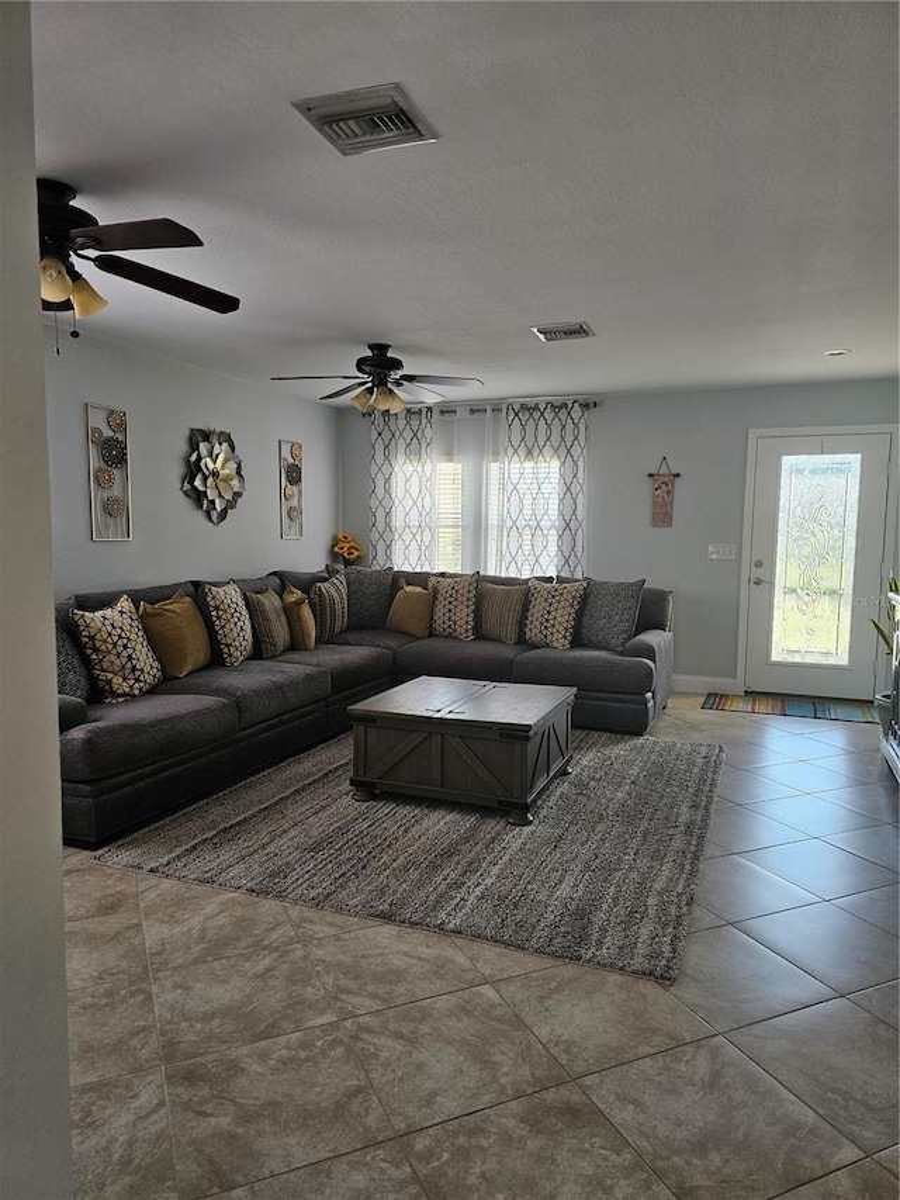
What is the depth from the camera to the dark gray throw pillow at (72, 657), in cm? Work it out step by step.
Opposite edges: (59, 621), (62, 695)
Physical size across the line of sight ≈ 35.7 cm
Size in the image = √((62 − 59)² + (695 − 621)²) = 74 px
Focal length ≈ 800 px
Depth = focal length × physical size / size in the image = 800 × 35.7 / 74 = 385.9 cm
